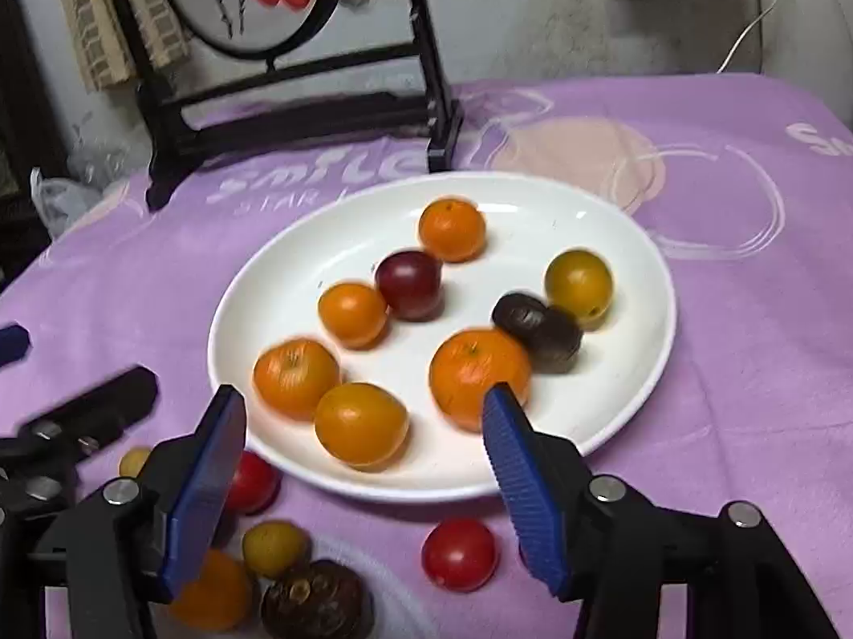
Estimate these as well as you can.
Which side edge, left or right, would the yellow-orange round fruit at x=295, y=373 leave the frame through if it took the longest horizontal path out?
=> right
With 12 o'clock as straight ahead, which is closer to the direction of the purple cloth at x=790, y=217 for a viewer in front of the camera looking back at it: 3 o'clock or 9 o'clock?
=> 9 o'clock
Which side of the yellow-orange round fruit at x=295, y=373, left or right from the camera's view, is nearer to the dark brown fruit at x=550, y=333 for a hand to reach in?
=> right
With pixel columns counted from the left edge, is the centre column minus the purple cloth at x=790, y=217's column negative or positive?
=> negative
